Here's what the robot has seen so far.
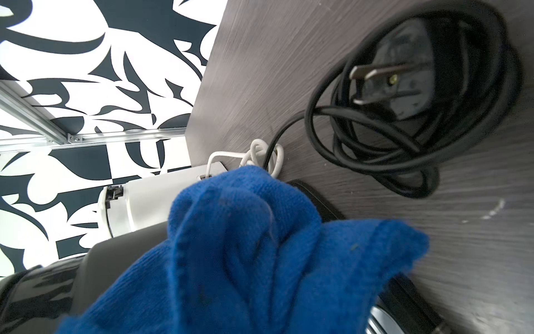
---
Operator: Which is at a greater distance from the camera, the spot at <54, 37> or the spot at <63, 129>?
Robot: the spot at <63, 129>
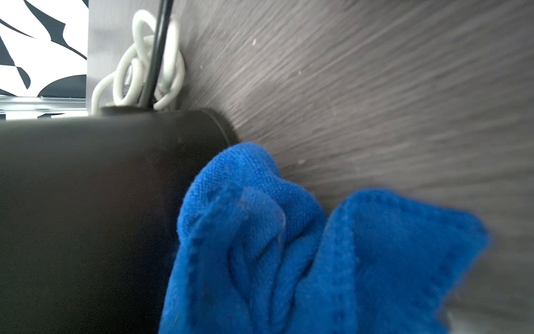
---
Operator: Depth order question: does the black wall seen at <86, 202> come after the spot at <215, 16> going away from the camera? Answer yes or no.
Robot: no
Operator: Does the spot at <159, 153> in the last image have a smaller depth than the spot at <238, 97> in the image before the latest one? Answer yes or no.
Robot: yes
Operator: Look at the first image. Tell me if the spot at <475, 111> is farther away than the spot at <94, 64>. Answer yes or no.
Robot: no
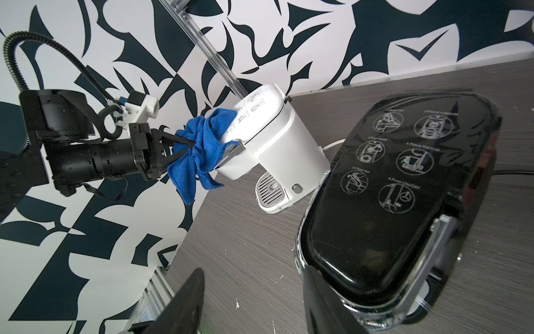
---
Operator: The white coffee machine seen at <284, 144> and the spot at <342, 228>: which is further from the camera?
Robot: the white coffee machine seen at <284, 144>
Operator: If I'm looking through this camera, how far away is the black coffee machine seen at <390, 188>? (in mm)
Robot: ~146 millimeters
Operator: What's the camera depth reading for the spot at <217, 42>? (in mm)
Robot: ~659 millimeters
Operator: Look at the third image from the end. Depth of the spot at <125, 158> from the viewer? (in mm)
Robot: ~738 millimeters
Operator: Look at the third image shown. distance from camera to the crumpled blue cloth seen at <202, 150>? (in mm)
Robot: ~349 millimeters
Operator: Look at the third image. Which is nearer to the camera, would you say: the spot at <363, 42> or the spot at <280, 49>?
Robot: the spot at <363, 42>
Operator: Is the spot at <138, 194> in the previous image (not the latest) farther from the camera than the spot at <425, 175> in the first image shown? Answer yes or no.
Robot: no
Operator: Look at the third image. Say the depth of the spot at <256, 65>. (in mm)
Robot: ~669 millimeters
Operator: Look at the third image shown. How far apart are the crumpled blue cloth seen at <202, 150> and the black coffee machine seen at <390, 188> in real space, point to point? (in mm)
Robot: ~292 millimeters
